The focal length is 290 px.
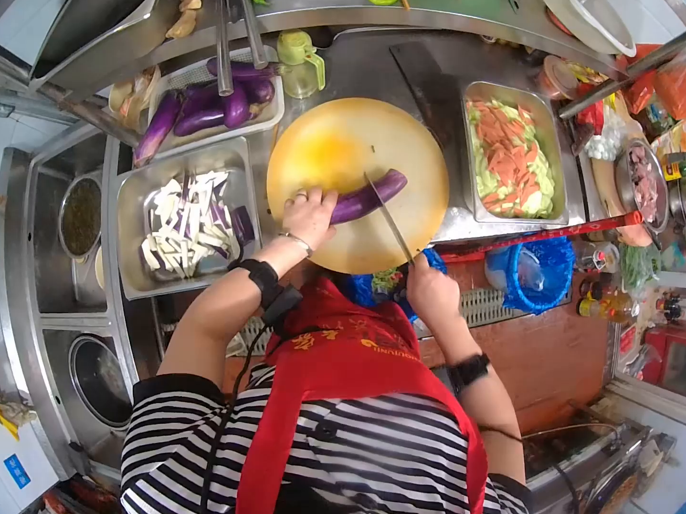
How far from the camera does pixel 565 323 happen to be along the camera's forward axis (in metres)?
1.434

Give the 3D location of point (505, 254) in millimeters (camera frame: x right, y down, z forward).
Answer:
(712, -13, 1148)

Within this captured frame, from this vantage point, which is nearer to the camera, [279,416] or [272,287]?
[279,416]

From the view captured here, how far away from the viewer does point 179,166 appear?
1.745 ft

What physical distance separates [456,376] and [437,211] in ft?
1.075

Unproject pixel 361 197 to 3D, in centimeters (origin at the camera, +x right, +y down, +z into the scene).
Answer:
(3.3, -10.9, 52.7)

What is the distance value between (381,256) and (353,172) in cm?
17.4

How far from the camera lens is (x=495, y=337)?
147.7 centimetres

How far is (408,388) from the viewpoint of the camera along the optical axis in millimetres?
259

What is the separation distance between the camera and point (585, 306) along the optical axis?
133.4cm

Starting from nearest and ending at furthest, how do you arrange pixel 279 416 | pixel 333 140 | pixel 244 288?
pixel 279 416 → pixel 244 288 → pixel 333 140

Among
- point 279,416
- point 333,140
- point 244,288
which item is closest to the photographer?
point 279,416

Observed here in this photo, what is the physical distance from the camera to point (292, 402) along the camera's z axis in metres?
0.218

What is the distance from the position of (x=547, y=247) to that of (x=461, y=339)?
3.653ft

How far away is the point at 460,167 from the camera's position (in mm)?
578

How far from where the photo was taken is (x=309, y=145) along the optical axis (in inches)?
22.16

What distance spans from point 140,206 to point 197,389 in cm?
49.1

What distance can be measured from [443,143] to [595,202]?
52.1 centimetres

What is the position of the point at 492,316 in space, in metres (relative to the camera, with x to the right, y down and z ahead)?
(0.824, 0.329, 1.449)

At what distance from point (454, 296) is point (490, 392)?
6.19 inches

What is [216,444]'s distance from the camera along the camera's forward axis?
0.583ft

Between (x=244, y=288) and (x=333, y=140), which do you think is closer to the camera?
(x=244, y=288)
